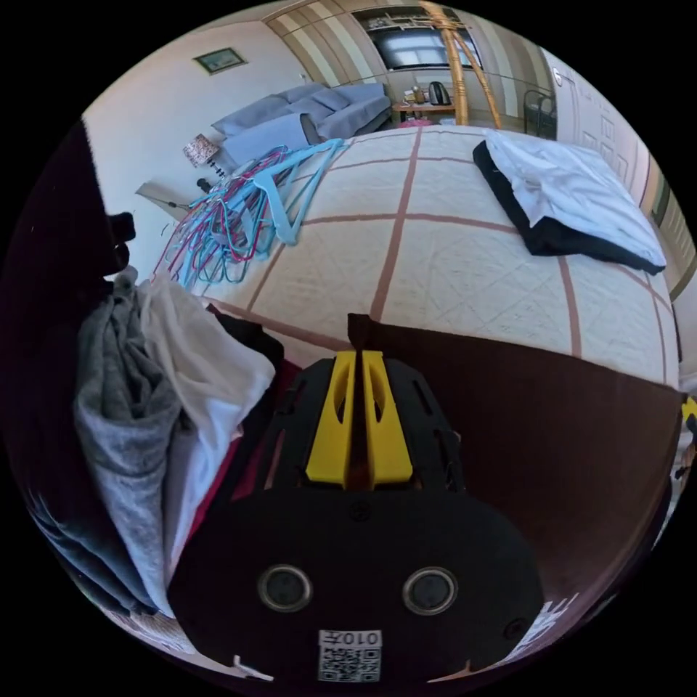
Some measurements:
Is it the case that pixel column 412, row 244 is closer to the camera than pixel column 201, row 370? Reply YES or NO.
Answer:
NO
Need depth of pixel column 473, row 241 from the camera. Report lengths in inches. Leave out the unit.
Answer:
6.9
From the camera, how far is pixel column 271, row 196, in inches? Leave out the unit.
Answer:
11.9
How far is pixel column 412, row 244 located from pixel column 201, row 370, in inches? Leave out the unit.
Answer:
8.9
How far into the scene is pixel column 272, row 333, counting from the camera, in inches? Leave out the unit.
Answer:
9.2
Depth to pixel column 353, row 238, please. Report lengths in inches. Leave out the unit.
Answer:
9.3
